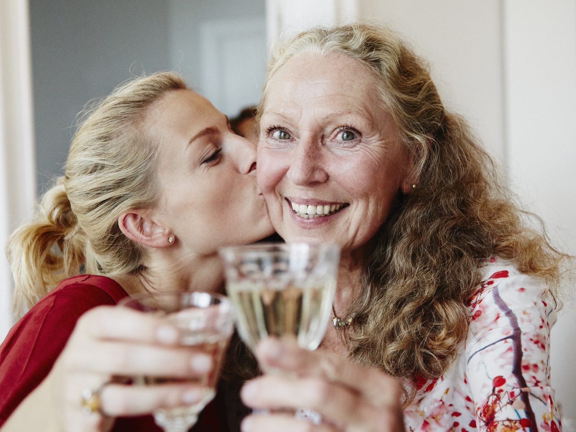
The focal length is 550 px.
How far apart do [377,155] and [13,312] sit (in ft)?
5.22

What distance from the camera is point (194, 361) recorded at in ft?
2.09

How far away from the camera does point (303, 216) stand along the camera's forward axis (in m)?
1.44

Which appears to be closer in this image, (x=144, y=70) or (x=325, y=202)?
(x=325, y=202)

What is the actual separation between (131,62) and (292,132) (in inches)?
58.2

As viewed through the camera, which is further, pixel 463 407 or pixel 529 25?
pixel 529 25

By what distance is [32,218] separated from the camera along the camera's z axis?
220 cm

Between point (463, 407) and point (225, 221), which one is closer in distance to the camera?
point (463, 407)

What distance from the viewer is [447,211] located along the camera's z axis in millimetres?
1579

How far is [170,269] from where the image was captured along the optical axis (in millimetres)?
1692

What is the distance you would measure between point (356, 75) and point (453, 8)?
173 centimetres

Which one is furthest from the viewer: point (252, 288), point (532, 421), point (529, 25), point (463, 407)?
point (529, 25)

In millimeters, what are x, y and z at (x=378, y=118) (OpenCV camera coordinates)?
(240, -258, 1454)

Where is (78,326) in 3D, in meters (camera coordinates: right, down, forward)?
(-0.28, 0.15, 0.73)

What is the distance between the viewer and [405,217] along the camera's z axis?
1587 millimetres

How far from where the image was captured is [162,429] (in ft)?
3.93

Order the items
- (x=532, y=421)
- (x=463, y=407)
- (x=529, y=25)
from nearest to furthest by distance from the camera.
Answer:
(x=532, y=421), (x=463, y=407), (x=529, y=25)

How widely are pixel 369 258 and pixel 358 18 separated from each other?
1.13 m

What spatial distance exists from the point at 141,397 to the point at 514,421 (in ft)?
2.43

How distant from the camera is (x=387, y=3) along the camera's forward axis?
2685 millimetres

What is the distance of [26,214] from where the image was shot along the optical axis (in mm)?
2289

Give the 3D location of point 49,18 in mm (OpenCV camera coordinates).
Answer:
(-1068, -884, 2453)

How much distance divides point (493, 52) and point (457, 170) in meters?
1.69
